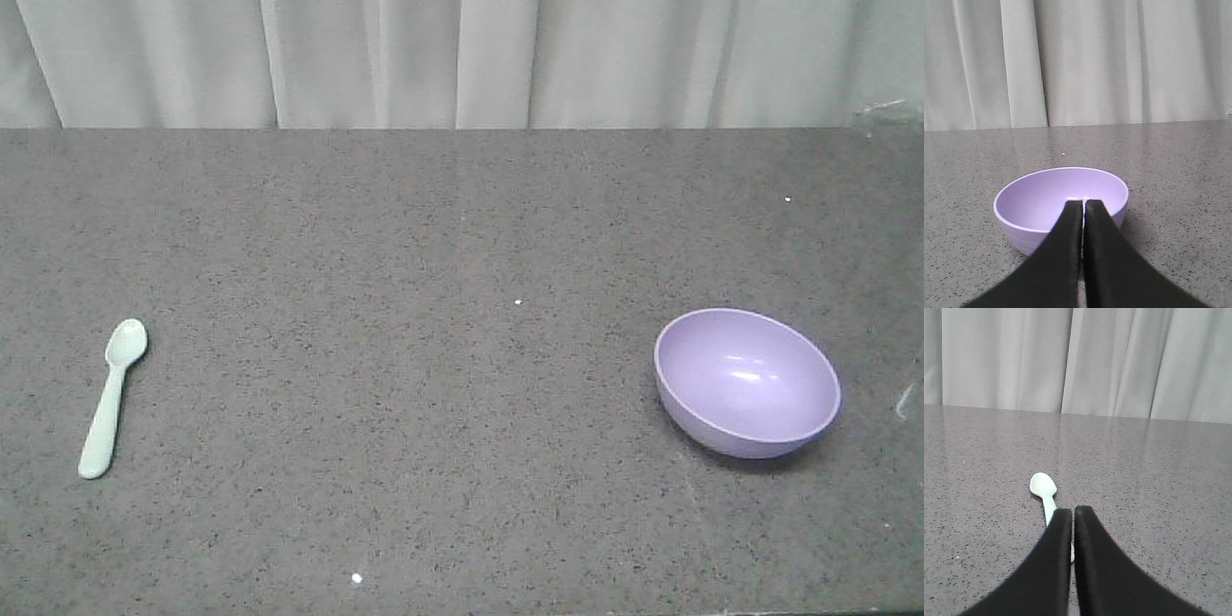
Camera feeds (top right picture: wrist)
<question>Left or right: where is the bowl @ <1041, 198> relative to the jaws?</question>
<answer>Left</answer>
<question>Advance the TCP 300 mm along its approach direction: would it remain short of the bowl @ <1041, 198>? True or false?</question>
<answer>False</answer>
